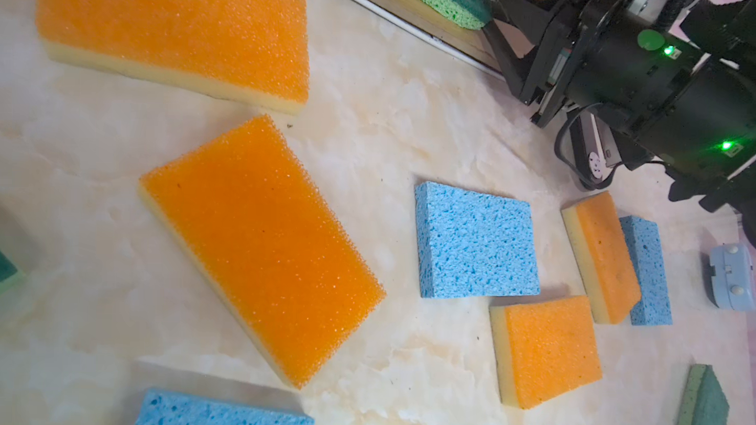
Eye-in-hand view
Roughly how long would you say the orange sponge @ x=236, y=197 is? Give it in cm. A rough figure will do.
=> 11 cm.
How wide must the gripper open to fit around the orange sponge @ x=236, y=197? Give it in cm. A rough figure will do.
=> 7 cm.
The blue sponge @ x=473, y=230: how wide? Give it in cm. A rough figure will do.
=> 7 cm.
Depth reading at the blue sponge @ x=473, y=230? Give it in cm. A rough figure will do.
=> 26 cm.
